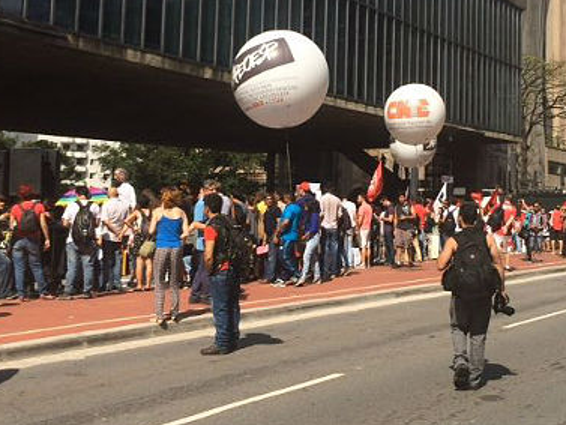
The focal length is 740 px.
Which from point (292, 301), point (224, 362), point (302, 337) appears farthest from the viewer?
point (292, 301)

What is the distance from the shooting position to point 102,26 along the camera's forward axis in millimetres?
22023

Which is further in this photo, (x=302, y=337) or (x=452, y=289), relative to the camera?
(x=302, y=337)

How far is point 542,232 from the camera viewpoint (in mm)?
29399

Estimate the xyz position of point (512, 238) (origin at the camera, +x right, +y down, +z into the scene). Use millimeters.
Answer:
(8590, 960, 27258)

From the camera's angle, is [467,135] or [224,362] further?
[467,135]

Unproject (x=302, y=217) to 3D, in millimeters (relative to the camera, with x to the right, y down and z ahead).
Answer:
(425, 94, 15904)

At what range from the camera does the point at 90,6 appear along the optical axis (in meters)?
21.6

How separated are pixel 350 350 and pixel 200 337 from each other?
2309 mm

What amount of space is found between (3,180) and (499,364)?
1086 centimetres

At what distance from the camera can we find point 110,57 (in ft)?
72.9

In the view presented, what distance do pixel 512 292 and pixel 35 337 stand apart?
10.8 m

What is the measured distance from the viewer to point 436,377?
771 centimetres

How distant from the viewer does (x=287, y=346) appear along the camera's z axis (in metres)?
9.73

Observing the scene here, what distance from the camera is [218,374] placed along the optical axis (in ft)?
26.3

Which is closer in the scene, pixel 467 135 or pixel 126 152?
pixel 467 135

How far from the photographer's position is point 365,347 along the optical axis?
31.5ft

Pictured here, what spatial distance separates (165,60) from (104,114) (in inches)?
394

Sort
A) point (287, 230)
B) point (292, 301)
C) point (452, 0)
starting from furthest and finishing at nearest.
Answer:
1. point (452, 0)
2. point (287, 230)
3. point (292, 301)

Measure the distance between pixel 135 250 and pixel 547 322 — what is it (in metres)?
9.28

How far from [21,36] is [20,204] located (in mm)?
8609

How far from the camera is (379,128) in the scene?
3680 centimetres

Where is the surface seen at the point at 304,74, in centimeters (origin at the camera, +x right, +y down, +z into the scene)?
(39, -255, 1365)
